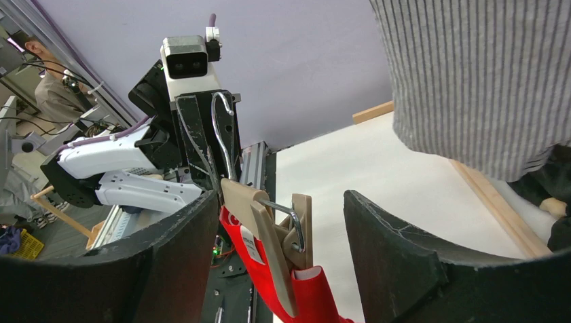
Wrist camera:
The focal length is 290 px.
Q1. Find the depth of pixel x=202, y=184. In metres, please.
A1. The camera is 0.324 metres from pixel x=202, y=184.

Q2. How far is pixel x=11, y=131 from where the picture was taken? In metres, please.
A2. Estimated at 0.706 metres.

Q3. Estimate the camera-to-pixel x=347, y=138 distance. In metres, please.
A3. Close to 0.737 metres.

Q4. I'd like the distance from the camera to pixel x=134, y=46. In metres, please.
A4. Looks like 0.683 metres.

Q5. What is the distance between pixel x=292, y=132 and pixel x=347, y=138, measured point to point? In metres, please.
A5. Approximately 0.186 metres.

